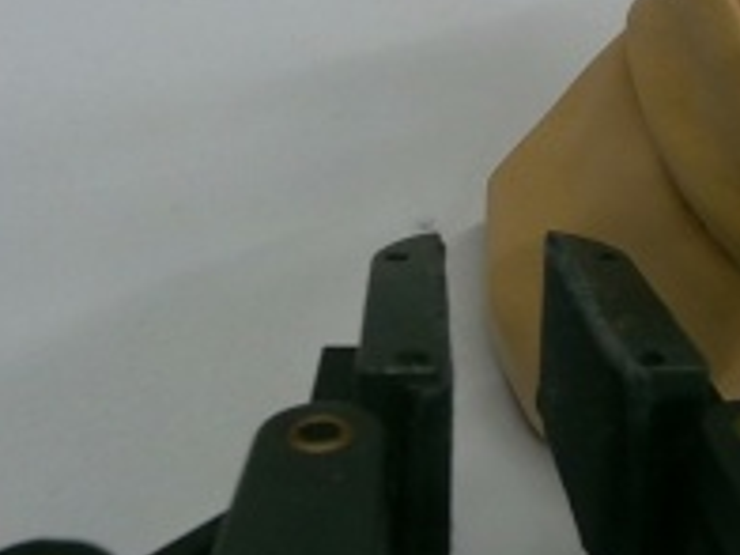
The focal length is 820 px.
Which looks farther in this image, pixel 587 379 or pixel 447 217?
pixel 447 217

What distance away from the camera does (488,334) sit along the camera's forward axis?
0.510 feet

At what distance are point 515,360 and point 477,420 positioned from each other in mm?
23

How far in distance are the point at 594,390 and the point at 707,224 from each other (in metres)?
0.031

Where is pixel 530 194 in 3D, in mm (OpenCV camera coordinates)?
(25, -13, 123)

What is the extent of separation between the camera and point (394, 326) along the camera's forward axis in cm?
8.2

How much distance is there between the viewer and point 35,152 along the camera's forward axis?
0.159 m

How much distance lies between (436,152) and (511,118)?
2.2 centimetres

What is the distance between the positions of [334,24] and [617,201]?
11.2cm

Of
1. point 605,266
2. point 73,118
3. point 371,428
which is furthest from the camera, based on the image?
point 73,118

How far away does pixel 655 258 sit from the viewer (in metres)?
0.093

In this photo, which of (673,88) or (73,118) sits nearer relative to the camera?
(673,88)

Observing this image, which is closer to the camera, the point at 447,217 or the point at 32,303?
the point at 32,303

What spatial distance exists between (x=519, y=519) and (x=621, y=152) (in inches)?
2.60

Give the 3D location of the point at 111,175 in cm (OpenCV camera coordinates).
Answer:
(-4.9, -2.0, 16.0)

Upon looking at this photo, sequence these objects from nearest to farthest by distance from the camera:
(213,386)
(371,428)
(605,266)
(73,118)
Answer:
1. (371,428)
2. (605,266)
3. (213,386)
4. (73,118)

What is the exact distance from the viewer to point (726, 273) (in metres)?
0.099

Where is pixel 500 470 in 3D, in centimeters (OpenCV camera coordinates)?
(2.3, 3.4, 14.3)

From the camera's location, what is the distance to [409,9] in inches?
7.74

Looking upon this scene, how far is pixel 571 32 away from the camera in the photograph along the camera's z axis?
203mm

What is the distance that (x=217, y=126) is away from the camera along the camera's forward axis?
169 millimetres

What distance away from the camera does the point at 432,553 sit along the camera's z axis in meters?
0.076

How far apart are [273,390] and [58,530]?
0.127 ft
